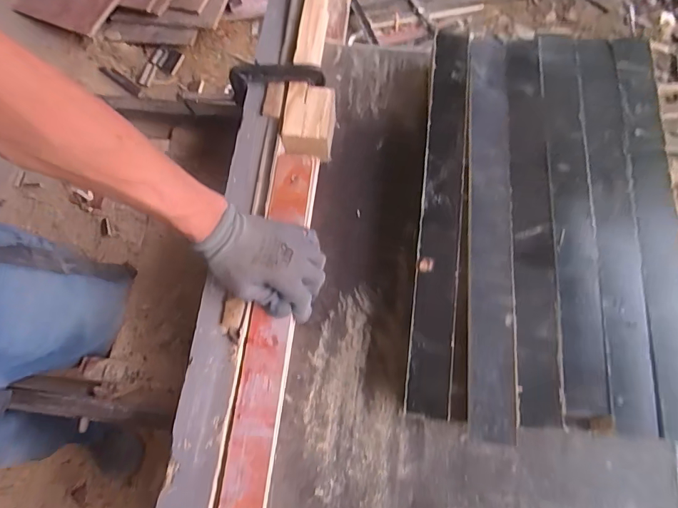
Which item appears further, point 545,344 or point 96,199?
point 96,199

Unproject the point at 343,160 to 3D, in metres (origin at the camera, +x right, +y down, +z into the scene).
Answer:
(0.007, -0.138, 0.612)

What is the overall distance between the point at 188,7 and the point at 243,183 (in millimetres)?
1499

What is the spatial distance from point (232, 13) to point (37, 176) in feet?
3.227

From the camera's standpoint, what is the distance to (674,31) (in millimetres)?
1597

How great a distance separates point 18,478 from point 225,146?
128.8cm

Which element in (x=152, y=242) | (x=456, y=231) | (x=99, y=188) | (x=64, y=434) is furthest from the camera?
(x=64, y=434)

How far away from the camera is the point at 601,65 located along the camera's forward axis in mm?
564

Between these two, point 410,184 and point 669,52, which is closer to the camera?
point 410,184

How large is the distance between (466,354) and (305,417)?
20.6 centimetres

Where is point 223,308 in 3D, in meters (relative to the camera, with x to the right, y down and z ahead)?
(-0.136, 0.065, 0.490)

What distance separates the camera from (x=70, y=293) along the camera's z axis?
53.1 cm

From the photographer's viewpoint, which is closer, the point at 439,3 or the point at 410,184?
the point at 410,184

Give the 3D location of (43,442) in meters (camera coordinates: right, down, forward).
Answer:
(-0.519, 0.331, 0.728)

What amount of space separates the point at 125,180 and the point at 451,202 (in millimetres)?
356

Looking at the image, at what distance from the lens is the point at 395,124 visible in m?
0.616

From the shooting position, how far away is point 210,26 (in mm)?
1655

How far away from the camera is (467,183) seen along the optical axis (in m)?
0.514

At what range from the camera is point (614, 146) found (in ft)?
1.725

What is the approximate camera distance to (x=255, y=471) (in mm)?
446

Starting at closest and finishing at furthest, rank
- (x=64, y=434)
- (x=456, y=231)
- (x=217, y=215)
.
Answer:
(x=217, y=215)
(x=456, y=231)
(x=64, y=434)

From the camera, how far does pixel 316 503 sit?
47.1 cm

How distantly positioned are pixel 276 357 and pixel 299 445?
0.113m
